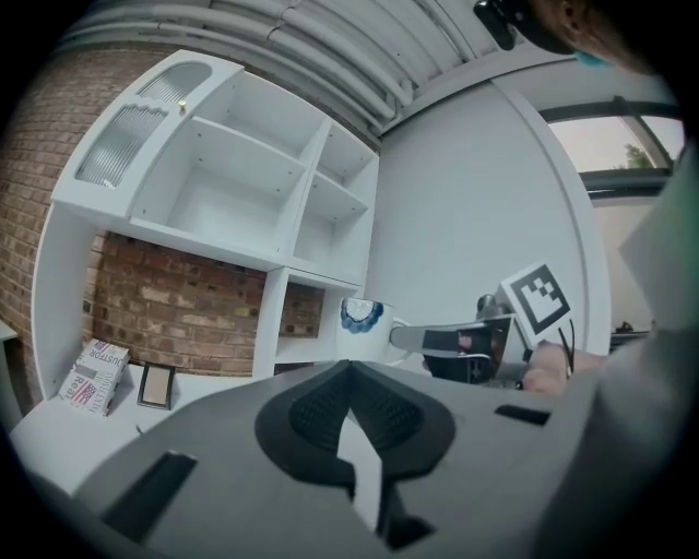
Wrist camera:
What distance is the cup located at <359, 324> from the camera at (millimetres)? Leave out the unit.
186
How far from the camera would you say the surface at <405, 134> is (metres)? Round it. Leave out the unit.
1.07
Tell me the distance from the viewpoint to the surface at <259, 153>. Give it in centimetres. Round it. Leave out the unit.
40
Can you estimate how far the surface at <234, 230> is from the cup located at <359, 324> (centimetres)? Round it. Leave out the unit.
61
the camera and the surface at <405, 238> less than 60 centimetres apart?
No
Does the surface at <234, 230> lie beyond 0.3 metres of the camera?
Yes
